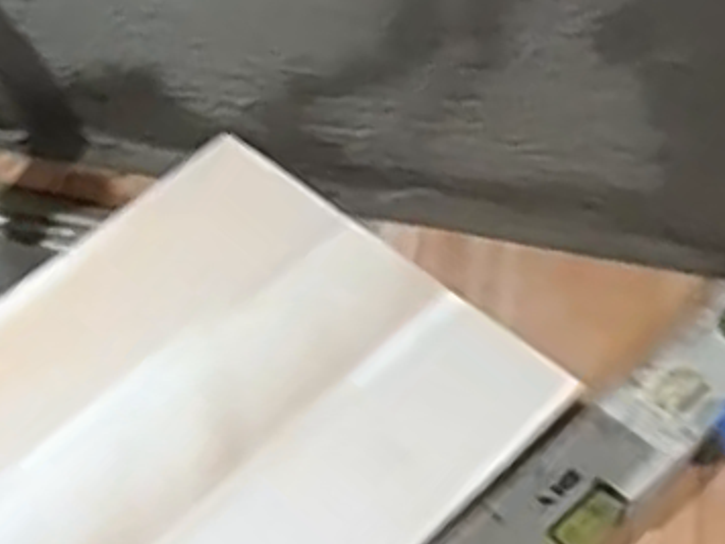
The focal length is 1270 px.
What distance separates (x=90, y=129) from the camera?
810mm

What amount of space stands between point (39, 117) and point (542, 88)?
0.318 metres

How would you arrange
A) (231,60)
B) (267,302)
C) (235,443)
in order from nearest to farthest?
1. (235,443)
2. (267,302)
3. (231,60)

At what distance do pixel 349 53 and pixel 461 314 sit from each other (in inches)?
7.38

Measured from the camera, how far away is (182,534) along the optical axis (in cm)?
54.3

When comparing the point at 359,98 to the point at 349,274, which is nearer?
the point at 349,274

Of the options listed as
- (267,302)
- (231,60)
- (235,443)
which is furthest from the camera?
(231,60)

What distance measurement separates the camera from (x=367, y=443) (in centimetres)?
57.9

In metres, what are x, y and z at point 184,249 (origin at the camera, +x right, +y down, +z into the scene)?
(-0.091, -0.012, 0.643)

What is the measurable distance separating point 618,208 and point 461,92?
122 mm

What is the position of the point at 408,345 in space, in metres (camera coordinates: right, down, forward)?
(0.021, 0.035, 0.614)

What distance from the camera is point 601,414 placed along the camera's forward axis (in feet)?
2.168

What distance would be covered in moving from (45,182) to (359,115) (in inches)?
7.93

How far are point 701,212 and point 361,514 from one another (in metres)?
0.321

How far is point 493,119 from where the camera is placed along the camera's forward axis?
2.460ft

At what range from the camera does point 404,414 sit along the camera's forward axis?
0.588 m

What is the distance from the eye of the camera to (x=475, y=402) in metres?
0.595

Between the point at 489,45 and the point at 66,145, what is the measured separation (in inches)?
11.29

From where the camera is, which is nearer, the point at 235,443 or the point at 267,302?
the point at 235,443

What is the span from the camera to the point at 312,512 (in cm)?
55.4

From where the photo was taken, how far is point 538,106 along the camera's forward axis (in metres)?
0.743

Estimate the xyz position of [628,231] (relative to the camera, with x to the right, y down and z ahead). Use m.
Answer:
(0.155, -0.023, 0.779)

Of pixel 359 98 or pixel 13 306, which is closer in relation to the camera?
pixel 13 306
